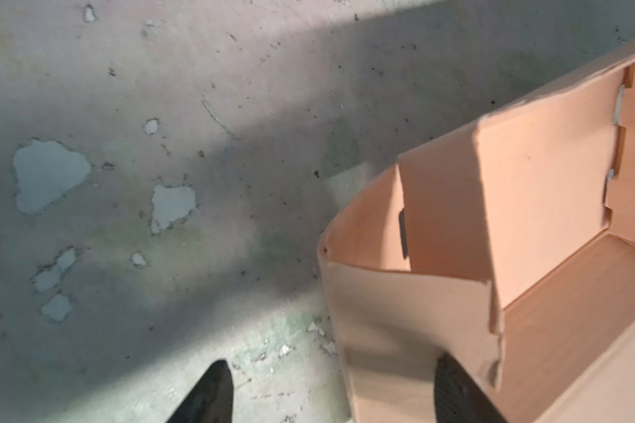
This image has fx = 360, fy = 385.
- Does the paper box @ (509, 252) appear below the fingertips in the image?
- no
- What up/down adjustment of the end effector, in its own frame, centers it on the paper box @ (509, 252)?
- down: 0.9 in
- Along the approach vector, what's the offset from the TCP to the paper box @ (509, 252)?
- 2.8 in
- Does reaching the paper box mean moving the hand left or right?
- right
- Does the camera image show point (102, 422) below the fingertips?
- yes
